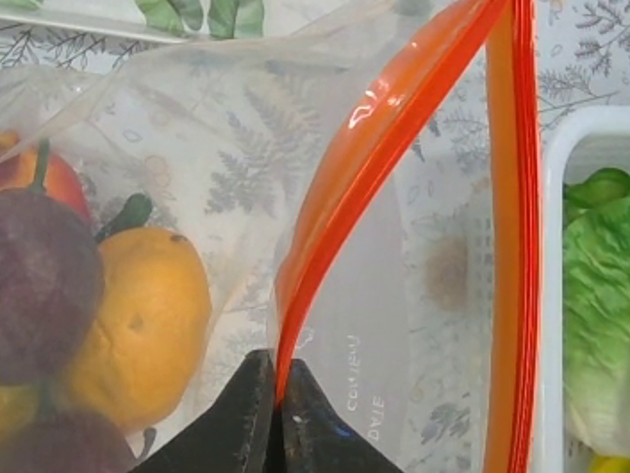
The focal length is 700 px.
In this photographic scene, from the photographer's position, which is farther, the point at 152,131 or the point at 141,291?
the point at 152,131

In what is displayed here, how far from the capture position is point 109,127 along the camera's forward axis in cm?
33.7

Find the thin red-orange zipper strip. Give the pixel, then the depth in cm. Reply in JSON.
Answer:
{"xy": [379, 165], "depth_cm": 12.9}

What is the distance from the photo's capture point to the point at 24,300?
0.796 ft

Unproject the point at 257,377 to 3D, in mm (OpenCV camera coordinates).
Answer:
(-10, 25, 123)

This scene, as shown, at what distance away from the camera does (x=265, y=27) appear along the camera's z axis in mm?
371

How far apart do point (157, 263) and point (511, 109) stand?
0.173 metres

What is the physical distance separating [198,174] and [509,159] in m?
0.227

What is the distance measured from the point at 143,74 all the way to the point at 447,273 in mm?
213

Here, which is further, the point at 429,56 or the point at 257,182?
the point at 257,182

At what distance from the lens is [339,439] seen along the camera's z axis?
9.3cm

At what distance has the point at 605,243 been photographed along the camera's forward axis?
14.60 inches

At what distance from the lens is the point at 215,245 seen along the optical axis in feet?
1.189

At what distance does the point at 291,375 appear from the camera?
124mm

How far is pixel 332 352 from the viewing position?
39.6 cm

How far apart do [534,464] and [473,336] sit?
0.122 m

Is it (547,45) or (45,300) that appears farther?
(547,45)

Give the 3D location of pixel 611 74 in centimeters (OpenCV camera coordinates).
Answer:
(20.6, -11.2, 50.2)
